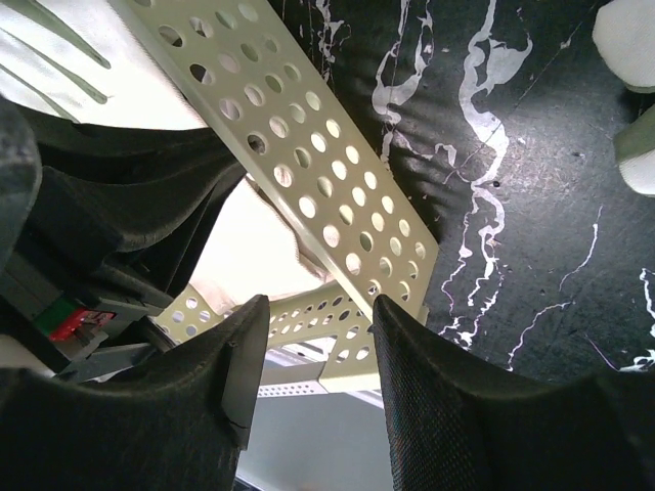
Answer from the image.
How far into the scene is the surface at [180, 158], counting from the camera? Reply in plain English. Somewhere near 146mm.
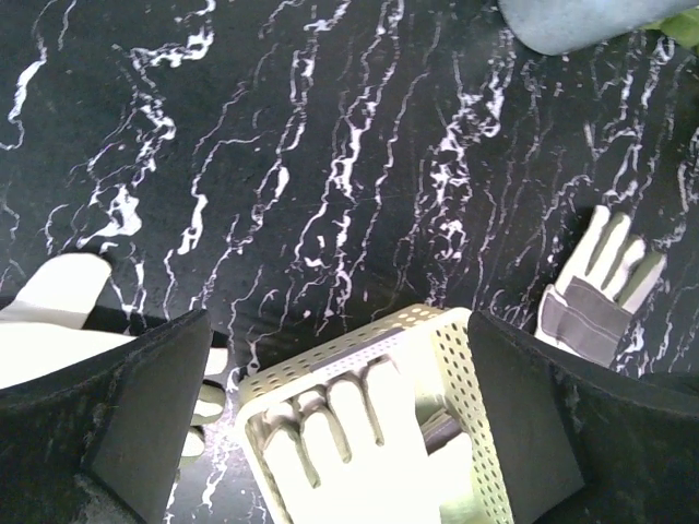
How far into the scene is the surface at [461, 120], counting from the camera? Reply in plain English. Somewhere near 427mm.
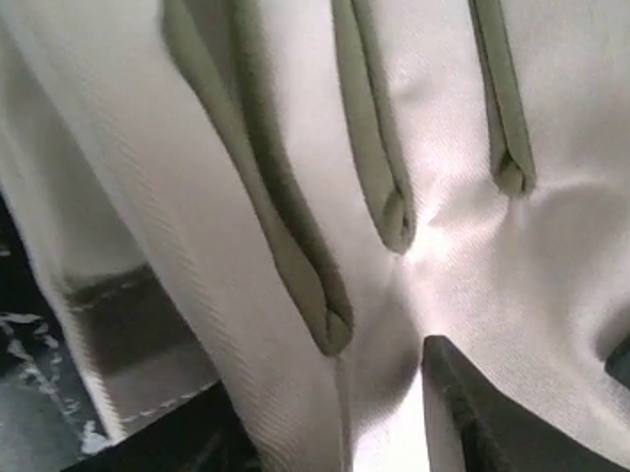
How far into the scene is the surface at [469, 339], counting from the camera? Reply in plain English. Somewhere near 157mm.
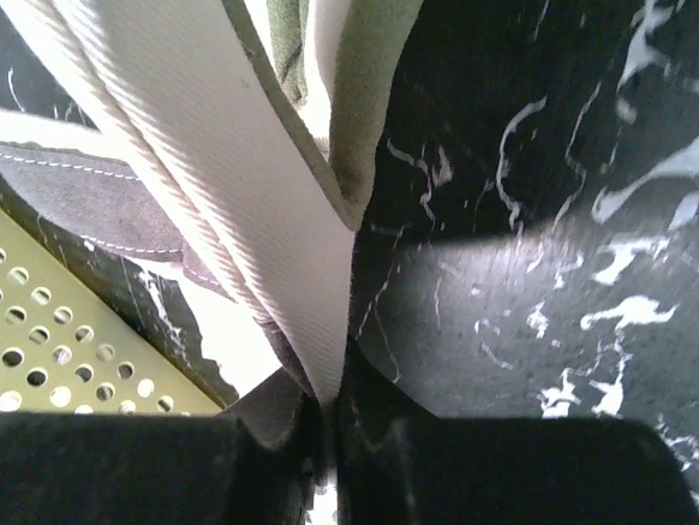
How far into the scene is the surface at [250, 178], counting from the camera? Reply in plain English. Somewhere near 76mm.
